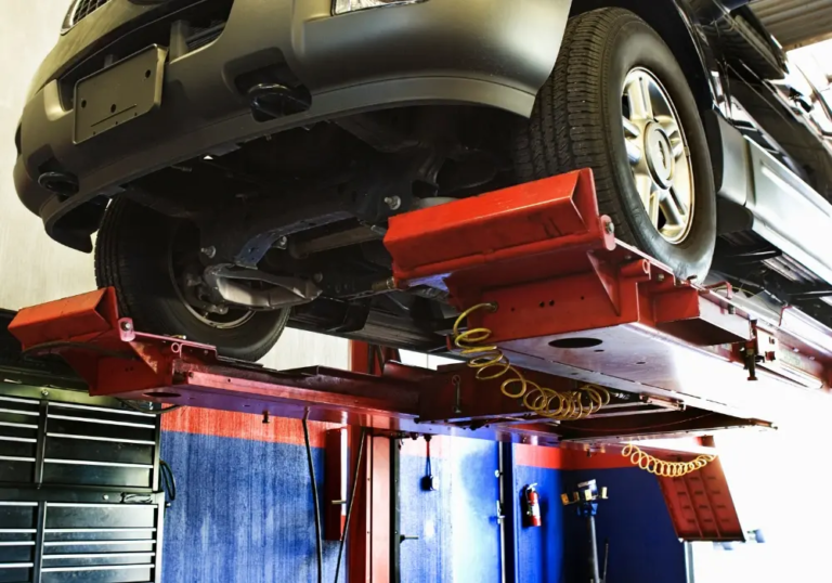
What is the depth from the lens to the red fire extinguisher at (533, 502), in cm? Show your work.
Edge pixels: (530, 483), (533, 526)
Physical span parallel to the image plane ≈ 37.9 cm
Span in pixels = √((533 − 530)² + (526 − 483)²) = 43 px
Focal length ≈ 850 px
Depth = focal length × physical span ÷ span in pixels = 850 × 37.9 ÷ 43 = 749.2 cm
